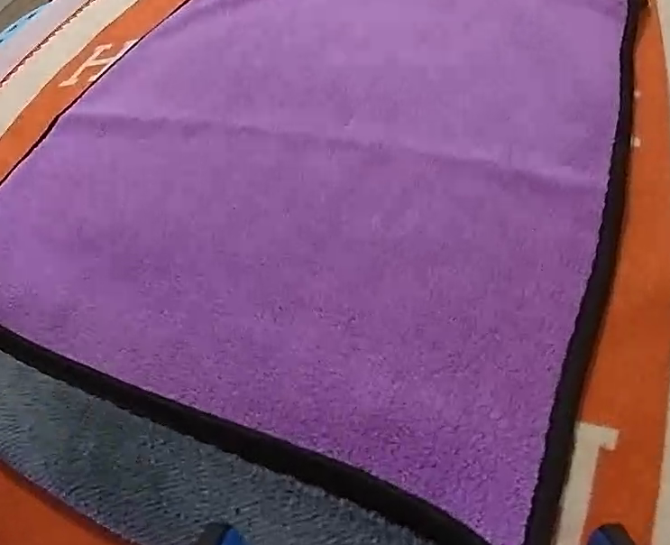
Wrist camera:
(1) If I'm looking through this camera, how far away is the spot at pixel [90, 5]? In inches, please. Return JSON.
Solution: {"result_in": 16.5}
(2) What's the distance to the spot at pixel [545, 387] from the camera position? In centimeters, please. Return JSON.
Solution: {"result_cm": 14.5}
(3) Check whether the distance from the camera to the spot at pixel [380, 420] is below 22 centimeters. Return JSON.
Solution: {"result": true}
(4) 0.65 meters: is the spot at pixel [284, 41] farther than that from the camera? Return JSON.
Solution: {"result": false}
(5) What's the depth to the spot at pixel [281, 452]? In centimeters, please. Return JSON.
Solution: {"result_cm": 12.7}
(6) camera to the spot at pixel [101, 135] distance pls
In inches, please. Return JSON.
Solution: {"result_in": 10.4}
